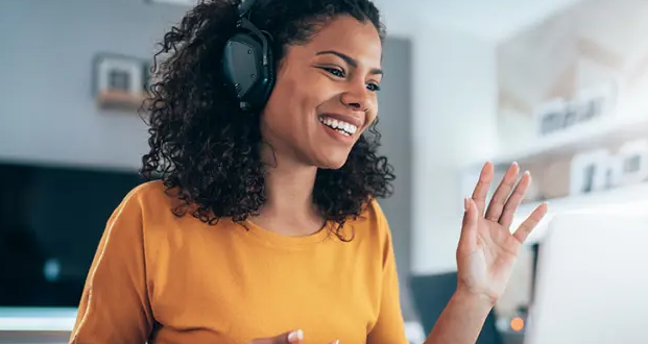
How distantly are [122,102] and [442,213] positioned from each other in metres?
2.03

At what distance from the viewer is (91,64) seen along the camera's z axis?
3532mm

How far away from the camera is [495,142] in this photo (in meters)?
4.12

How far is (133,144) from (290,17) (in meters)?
2.84

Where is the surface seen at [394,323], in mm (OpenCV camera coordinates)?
(111, 237, 1016)

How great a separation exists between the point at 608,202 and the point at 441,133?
1400 millimetres

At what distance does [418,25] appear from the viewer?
4.15m

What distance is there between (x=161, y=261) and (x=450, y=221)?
11.1 feet

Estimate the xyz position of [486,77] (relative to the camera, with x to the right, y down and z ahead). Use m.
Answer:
(1.04, -0.60, 4.16)

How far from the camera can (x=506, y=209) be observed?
944mm

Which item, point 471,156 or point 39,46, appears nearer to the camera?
point 39,46

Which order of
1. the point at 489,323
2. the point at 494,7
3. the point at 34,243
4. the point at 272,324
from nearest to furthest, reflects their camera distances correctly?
the point at 272,324, the point at 489,323, the point at 34,243, the point at 494,7

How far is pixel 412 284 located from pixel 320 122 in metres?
1.37

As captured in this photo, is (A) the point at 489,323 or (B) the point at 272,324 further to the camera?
(A) the point at 489,323

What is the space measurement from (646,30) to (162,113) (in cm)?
275

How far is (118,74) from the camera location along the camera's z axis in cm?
353

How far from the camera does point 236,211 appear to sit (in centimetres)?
91

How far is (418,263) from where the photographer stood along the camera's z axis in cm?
401

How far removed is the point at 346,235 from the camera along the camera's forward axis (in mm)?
1016

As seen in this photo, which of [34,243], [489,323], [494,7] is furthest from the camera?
[494,7]

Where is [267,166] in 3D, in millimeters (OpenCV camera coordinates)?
(-84, -9, 964)

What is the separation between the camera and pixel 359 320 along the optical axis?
95 cm

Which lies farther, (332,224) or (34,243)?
(34,243)
